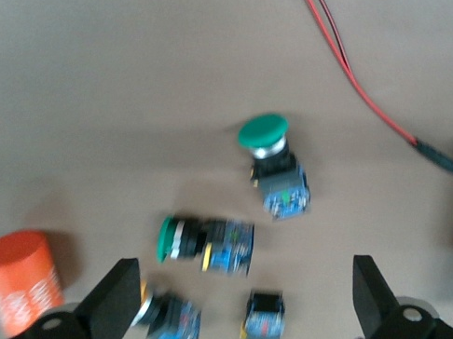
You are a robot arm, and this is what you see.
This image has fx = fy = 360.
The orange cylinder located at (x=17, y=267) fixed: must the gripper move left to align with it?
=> Yes.
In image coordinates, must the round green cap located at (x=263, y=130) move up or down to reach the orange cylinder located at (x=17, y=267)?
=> down
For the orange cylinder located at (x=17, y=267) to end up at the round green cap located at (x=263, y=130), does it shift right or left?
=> right
